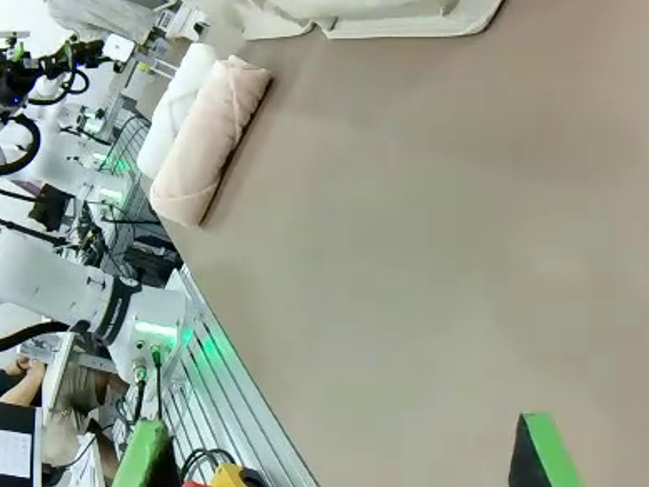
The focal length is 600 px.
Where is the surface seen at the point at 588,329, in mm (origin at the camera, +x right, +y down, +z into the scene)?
(121, 38, 257)

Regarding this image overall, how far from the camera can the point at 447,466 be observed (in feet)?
0.968

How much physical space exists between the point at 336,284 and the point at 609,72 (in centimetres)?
24.5

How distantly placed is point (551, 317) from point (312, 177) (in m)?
0.307

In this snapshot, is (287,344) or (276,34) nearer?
(287,344)

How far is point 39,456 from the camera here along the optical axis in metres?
1.196

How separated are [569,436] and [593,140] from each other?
152mm

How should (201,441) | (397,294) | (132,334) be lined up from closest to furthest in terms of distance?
1. (397,294)
2. (201,441)
3. (132,334)

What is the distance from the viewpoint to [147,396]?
1.080 meters

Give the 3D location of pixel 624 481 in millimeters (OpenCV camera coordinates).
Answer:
(123, 96, 213)

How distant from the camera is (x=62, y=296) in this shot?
3.175 ft

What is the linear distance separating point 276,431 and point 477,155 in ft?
1.567

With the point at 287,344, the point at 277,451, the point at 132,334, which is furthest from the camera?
the point at 132,334

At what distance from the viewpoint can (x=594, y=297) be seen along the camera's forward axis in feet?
0.854

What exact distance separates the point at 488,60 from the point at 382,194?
123 mm

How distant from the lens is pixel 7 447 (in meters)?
1.172

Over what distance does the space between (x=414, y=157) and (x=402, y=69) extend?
0.332 feet

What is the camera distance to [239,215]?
658mm

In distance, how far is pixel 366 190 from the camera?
459 mm

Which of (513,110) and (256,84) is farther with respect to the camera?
(256,84)

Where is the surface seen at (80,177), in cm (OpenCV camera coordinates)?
(-85.6, -24.0, 200.5)

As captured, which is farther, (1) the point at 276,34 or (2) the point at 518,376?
(1) the point at 276,34

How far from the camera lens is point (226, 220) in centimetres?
69.0
